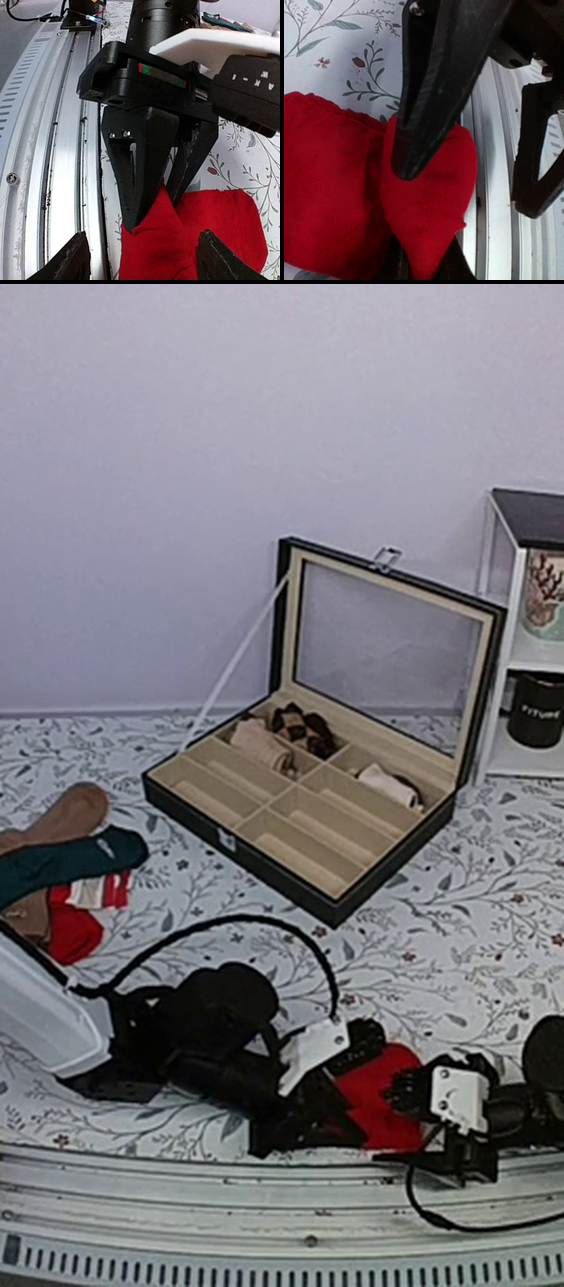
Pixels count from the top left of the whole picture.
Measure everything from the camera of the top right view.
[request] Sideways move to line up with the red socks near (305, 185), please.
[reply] Maybe 5.5 cm to the left.
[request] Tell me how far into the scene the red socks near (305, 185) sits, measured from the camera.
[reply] Estimated at 8.7 cm.
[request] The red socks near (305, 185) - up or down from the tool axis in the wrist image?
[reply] Go up to aim at the red socks near (305, 185).
